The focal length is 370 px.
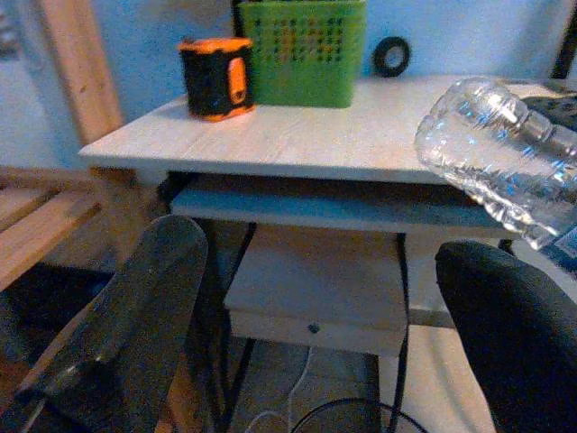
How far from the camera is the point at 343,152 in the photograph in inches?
14.24

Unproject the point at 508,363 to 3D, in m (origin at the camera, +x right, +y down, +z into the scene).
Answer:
(0.042, 0.028, 0.070)

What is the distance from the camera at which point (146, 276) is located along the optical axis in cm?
6.9

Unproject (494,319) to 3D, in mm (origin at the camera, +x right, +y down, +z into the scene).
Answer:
(42, 21, 75)

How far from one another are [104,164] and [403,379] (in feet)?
1.954

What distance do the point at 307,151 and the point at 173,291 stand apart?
306mm

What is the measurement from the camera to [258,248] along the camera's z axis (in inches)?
31.66

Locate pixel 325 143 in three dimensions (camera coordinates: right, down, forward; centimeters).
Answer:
(3.6, -7.8, 38.2)

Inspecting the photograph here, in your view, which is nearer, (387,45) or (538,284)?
(538,284)

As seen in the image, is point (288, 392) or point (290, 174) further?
point (288, 392)

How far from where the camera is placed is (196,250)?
3.50 inches

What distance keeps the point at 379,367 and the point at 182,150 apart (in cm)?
73.9

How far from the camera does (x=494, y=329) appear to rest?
75 mm

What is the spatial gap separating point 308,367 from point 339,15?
2.628ft

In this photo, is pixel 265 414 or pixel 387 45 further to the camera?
pixel 265 414

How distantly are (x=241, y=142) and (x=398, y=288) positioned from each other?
459 millimetres

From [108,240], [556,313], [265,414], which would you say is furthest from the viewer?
[265,414]

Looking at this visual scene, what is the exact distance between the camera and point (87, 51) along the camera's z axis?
37.4 cm

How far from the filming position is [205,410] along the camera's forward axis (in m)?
0.739

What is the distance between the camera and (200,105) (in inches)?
17.01

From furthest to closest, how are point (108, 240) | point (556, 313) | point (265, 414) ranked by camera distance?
point (265, 414), point (108, 240), point (556, 313)

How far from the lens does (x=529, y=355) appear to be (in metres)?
0.065

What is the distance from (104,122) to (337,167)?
0.272 m
